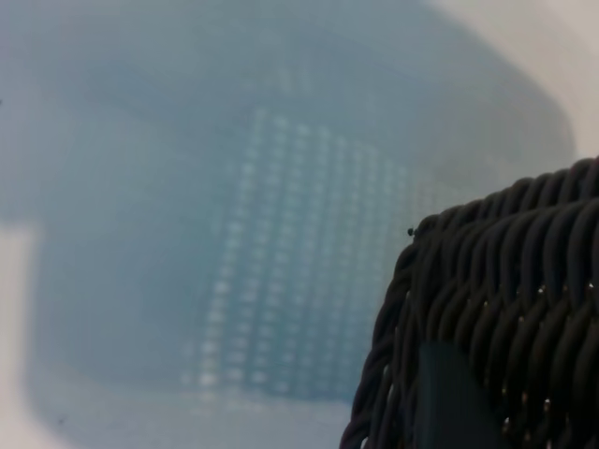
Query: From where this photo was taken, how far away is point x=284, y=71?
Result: Roughly 26.8 centimeters
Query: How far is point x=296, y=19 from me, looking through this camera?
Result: Roughly 27.1 centimeters
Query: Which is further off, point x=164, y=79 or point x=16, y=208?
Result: Point x=164, y=79
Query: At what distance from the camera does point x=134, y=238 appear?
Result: Roughly 22.2 centimeters
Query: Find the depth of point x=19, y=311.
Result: Roughly 19.5 centimeters
